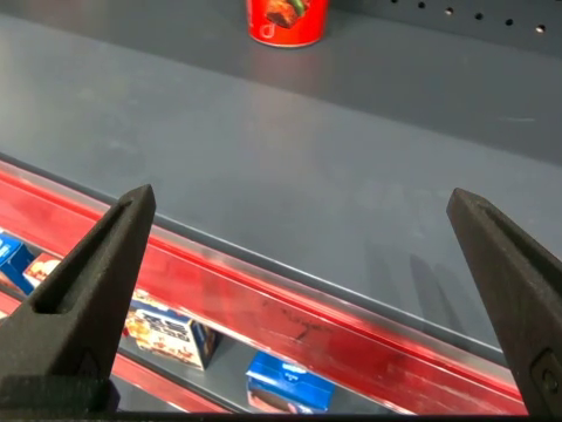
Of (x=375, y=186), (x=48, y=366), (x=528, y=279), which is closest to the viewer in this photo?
(x=48, y=366)

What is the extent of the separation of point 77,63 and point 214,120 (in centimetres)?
11.2

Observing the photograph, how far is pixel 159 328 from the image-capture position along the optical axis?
46.6 centimetres

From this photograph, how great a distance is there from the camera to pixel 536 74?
0.966 ft

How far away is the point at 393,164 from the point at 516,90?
0.426 ft

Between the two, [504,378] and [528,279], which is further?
[504,378]

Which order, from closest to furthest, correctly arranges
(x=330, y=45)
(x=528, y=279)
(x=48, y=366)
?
1. (x=48, y=366)
2. (x=528, y=279)
3. (x=330, y=45)

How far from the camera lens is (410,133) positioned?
24.7 centimetres

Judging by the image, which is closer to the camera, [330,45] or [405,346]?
[405,346]

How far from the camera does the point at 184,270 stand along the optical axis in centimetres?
19.1

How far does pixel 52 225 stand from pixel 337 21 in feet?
0.890

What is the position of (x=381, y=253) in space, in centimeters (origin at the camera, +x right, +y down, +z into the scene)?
(4.9, 2.1, 19.1)

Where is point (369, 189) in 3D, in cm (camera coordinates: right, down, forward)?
(4.9, -1.2, 21.6)

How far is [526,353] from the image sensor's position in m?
0.087

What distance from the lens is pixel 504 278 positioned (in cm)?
9.4

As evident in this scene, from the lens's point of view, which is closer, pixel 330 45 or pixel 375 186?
pixel 375 186

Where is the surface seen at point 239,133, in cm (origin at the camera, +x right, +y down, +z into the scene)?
(-2.6, -4.8, 23.9)

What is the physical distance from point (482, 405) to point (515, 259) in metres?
0.106

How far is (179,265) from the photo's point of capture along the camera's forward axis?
0.190 metres

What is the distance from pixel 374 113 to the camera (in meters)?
0.259

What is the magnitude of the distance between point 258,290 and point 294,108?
132 mm

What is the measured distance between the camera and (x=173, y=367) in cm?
52.8

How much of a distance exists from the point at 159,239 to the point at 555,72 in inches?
12.30
